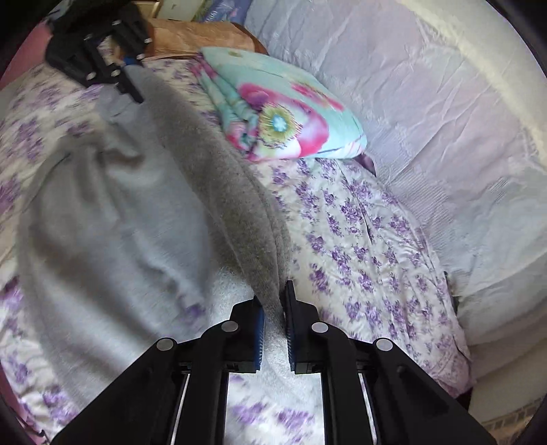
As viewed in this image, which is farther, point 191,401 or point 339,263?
point 339,263

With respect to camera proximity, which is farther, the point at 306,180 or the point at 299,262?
the point at 306,180

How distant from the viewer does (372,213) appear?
0.554m

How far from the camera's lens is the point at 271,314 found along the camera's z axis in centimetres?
10.3

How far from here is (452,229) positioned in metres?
0.440

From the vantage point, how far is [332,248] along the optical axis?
44.0 cm

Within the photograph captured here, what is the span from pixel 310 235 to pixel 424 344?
47.8 centimetres

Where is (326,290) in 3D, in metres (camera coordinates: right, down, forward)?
(0.100, 0.108, 0.381)

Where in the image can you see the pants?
[113,212]

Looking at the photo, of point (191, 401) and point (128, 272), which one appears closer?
point (191, 401)

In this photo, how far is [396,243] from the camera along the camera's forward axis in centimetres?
51.2

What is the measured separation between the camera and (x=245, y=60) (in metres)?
0.427

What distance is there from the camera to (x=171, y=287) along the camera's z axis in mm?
236

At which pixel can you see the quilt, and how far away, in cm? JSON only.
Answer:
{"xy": [283, 112], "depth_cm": 36.3}

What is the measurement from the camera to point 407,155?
0.516 meters

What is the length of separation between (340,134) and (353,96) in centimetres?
23.3

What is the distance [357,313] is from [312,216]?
0.231 m

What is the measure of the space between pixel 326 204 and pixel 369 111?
365 mm

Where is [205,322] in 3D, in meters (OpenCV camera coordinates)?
(-0.086, 0.112, 0.238)
